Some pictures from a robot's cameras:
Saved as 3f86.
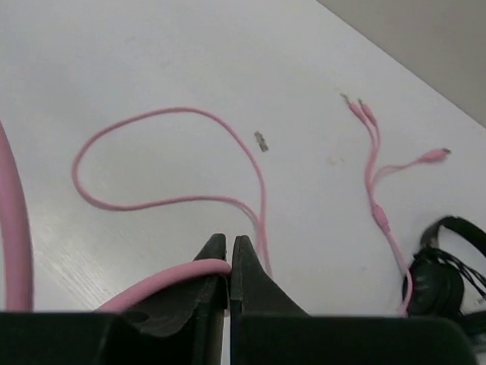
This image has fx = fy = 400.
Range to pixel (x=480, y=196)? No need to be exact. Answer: 0.56 metres
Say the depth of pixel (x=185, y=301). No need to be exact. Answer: 0.08 metres
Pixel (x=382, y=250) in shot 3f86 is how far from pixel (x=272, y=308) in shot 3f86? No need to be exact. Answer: 0.44 metres
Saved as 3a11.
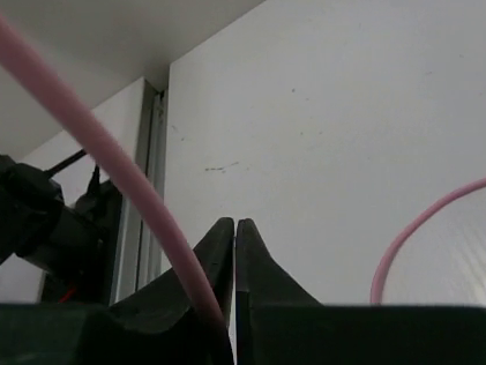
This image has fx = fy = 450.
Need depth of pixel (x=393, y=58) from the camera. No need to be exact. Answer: 0.39 metres
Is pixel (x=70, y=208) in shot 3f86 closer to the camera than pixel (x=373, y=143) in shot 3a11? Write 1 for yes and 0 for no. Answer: 0
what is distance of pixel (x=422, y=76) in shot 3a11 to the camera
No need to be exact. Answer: 0.36 metres
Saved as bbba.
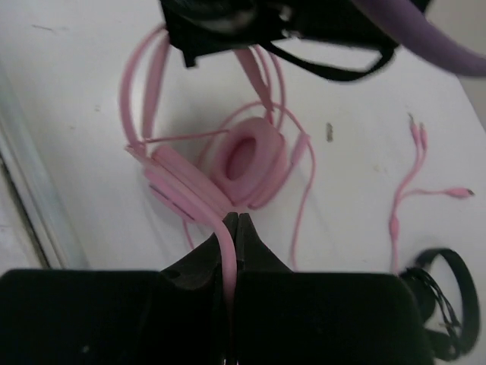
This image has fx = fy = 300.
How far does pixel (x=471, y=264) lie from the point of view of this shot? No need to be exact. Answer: 0.50 metres
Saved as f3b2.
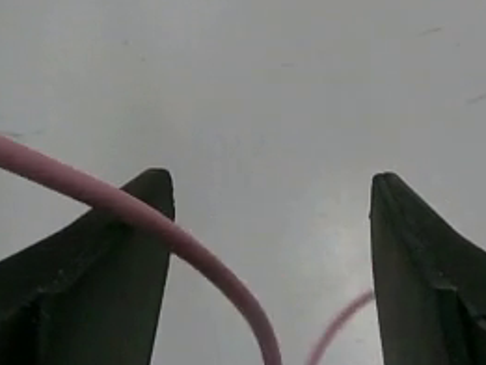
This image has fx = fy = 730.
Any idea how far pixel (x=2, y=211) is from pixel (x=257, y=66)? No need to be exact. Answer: 0.20 metres
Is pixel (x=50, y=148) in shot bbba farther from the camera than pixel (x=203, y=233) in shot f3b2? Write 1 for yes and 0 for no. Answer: 0
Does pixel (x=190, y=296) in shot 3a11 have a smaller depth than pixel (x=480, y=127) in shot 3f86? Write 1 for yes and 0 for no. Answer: 1
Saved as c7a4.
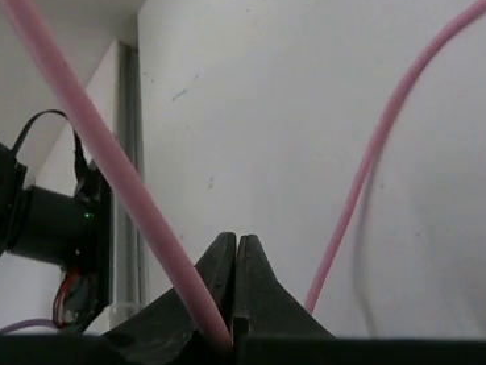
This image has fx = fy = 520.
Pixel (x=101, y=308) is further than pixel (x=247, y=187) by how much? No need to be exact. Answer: 0.10 metres
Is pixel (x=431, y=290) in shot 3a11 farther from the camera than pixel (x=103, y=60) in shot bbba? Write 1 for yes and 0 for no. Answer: 0
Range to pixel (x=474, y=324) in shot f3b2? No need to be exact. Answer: 0.07 metres
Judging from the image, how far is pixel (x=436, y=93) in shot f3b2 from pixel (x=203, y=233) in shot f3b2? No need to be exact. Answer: 0.17 metres
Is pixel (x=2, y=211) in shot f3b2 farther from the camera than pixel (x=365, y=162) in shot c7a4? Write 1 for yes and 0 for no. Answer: 1
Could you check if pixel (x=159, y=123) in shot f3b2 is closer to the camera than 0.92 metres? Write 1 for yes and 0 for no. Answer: 1
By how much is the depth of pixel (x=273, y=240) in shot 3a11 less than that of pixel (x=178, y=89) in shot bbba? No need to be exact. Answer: 0.08 metres
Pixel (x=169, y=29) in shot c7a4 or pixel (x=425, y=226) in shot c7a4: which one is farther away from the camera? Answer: Pixel (x=169, y=29) in shot c7a4
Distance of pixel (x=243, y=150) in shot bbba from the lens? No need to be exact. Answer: 0.33 metres
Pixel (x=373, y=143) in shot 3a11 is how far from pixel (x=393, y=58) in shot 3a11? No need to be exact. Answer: 0.09 metres
